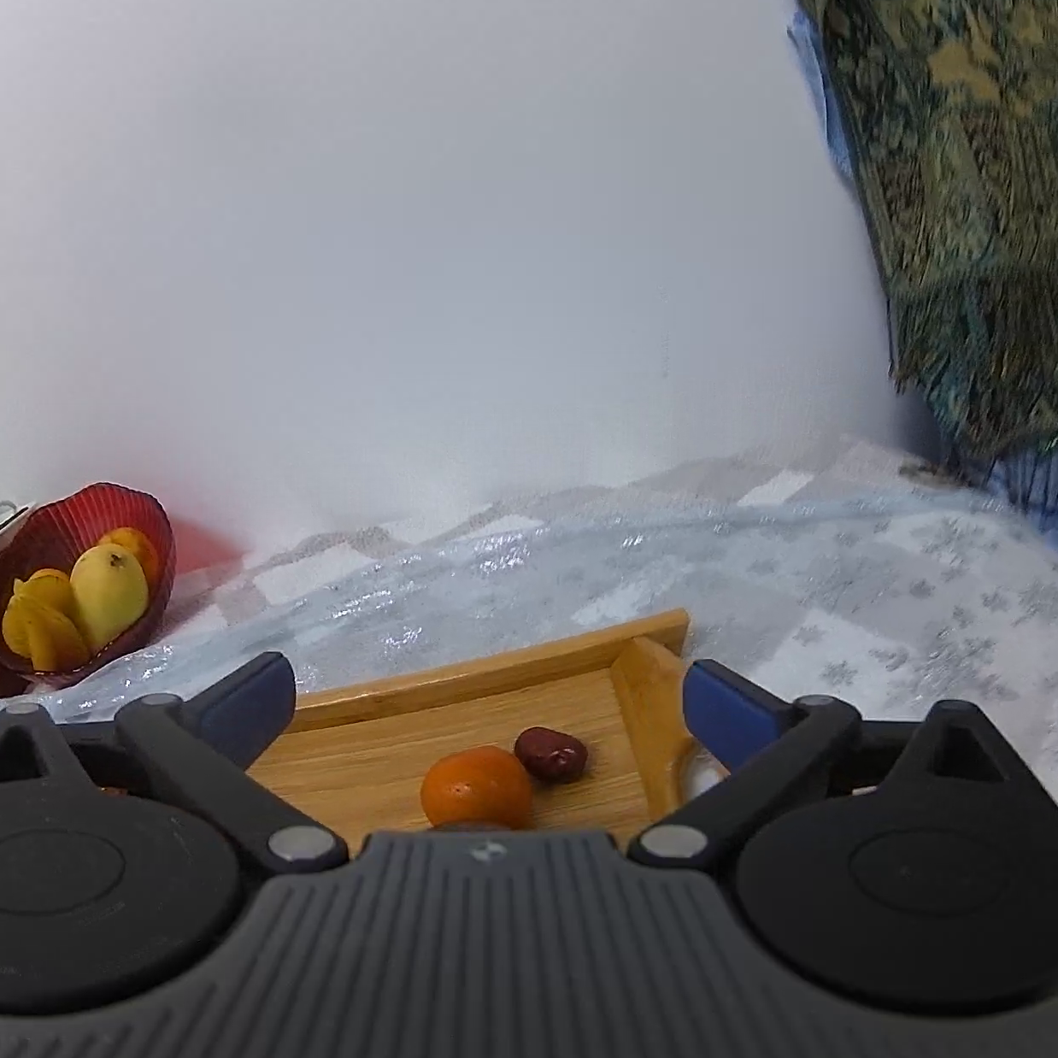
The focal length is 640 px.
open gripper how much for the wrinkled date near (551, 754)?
32 millimetres.

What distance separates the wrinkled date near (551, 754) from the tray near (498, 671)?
67 millimetres.

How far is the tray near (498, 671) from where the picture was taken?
303 millimetres.

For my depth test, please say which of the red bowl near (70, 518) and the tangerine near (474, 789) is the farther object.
The red bowl.

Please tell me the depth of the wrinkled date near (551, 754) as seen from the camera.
243 millimetres.

